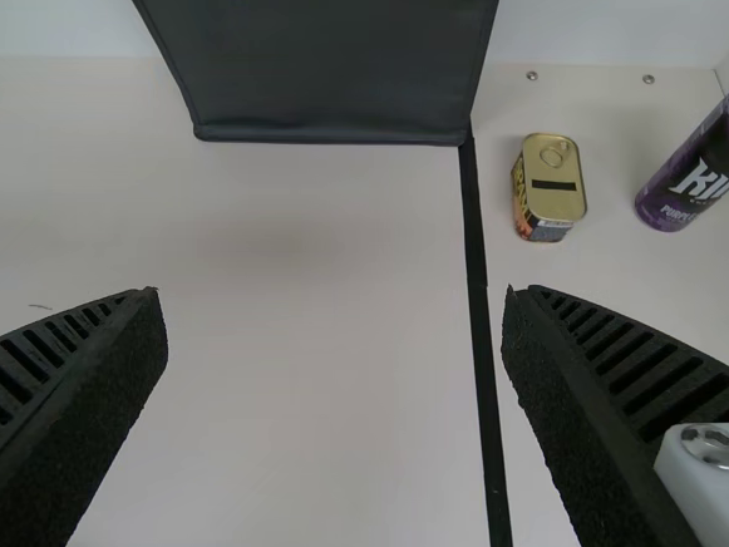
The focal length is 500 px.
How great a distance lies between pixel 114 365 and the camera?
9.1 centimetres

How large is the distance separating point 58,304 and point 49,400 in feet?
1.503

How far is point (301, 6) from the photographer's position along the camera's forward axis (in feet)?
1.304

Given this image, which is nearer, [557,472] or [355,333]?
[557,472]

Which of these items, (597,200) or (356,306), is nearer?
(356,306)

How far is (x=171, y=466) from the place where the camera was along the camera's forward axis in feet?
1.331

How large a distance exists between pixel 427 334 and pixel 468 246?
0.102 metres

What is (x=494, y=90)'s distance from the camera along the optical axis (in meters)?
0.580

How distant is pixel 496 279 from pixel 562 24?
315mm

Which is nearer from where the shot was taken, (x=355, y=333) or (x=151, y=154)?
(x=355, y=333)

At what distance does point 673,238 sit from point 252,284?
0.426m

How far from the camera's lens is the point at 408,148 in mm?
540

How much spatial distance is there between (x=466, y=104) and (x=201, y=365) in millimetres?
358

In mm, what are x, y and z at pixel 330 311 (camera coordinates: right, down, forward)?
(-31, 36, 462)

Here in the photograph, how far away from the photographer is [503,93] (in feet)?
1.895

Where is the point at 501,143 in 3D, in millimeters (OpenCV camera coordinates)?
(153, -145, 546)

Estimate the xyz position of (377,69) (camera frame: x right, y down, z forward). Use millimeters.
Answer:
(12, -190, 456)

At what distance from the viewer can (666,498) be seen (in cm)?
6.0

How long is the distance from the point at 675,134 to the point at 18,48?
0.784 metres

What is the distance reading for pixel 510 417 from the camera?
1.388ft

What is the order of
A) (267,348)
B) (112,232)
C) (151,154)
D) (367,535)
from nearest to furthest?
(367,535)
(267,348)
(112,232)
(151,154)

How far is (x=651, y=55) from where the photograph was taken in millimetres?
588

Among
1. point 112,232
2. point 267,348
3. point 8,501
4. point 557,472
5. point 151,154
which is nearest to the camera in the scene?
point 8,501
